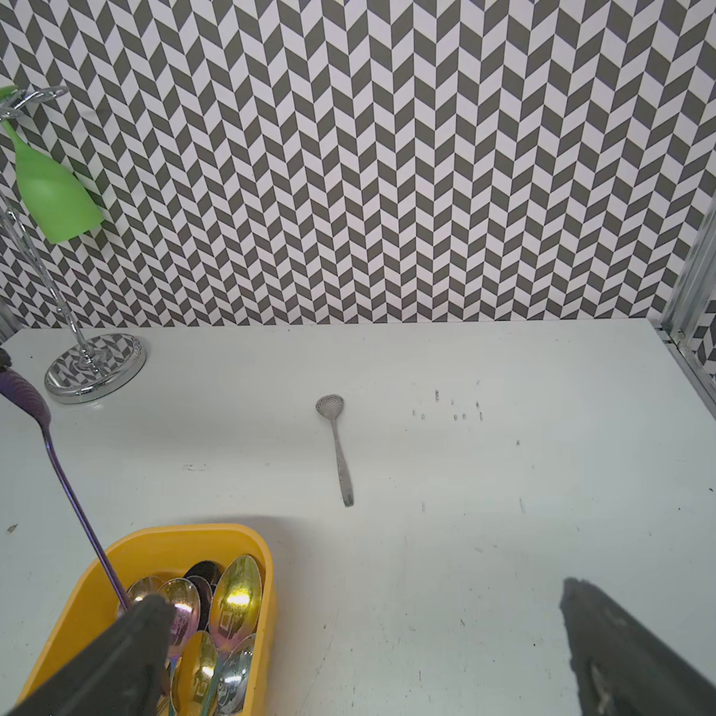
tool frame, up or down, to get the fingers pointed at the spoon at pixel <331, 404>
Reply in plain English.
To aim directly at the spoon at pixel <331, 404>, the end effector must shift, in its own frame, down.
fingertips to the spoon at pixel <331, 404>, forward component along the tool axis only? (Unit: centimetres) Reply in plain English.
The remaining forward travel before the fingers are even with the spoon at pixel <331, 404> is 39.3 cm.
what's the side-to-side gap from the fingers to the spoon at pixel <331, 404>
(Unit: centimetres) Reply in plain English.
The side offset from the fingertips to the spoon at pixel <331, 404> works out to 2.0 cm left.
